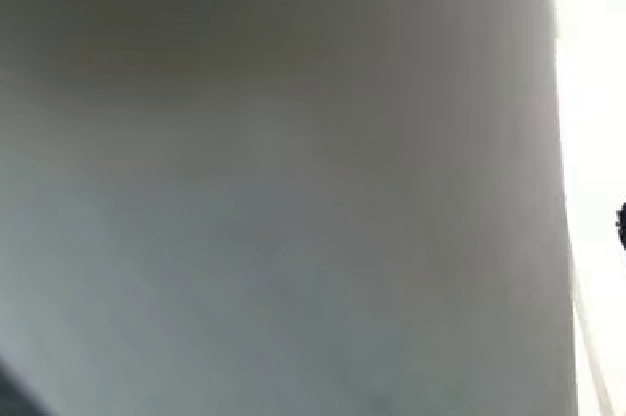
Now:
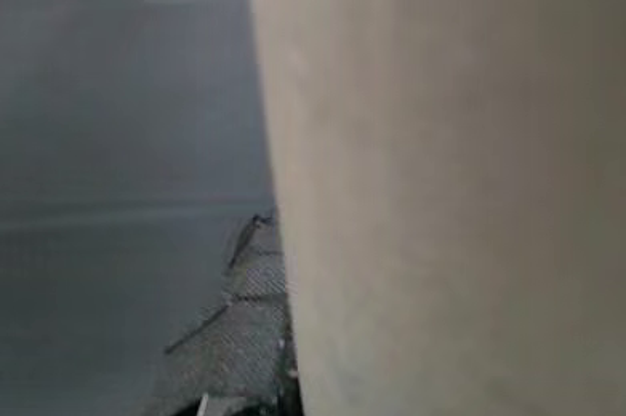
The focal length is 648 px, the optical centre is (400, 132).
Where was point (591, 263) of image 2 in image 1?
out of view
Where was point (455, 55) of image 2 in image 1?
out of view
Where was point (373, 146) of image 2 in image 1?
out of view
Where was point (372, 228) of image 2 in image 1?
out of view
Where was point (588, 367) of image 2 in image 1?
out of view
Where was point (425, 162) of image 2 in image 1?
out of view
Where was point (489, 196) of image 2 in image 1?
out of view
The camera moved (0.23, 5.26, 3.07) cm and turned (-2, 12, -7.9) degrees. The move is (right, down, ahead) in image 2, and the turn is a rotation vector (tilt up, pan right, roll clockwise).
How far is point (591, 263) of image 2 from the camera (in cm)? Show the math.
In image 1: out of view, so can't triangulate
Depth ≈ 4.8 cm
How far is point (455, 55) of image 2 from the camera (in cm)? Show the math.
In image 1: out of view, so can't triangulate
Depth ≈ 4.2 cm
